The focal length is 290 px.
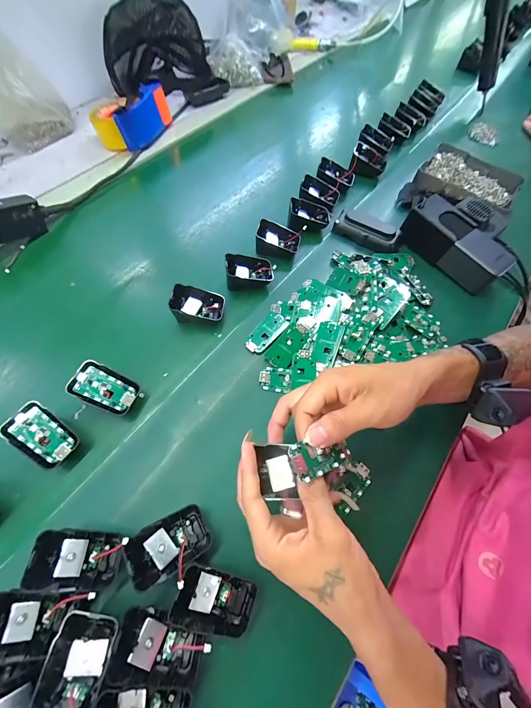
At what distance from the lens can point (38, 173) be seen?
55.9cm

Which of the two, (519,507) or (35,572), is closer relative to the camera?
(35,572)

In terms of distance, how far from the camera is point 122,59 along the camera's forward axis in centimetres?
66.2

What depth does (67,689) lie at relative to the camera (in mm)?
214

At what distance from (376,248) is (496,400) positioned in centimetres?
29.7

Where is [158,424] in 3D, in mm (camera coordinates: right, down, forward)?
(-121, 80, 329)

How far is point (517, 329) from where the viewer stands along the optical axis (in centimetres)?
32.6

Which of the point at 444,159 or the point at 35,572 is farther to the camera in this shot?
the point at 444,159

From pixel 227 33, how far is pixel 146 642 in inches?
42.94

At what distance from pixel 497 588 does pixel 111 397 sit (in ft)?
1.472

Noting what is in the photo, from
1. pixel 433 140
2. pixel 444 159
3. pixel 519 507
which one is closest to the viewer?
pixel 519 507

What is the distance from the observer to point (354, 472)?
0.315 m

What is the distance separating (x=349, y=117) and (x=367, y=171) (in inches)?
9.74

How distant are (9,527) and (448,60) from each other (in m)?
1.724

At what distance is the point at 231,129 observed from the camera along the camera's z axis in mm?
731

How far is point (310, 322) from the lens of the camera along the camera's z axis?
375mm

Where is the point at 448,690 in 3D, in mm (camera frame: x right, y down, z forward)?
(129, 237, 203)

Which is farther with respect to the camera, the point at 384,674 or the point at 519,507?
the point at 519,507

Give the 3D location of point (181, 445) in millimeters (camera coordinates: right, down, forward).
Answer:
(-94, 102, 322)

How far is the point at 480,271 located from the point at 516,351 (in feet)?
0.559

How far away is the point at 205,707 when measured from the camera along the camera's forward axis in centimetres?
23.3

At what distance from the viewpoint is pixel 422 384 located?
9.67 inches

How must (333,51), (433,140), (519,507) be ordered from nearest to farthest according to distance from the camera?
(519,507) → (433,140) → (333,51)
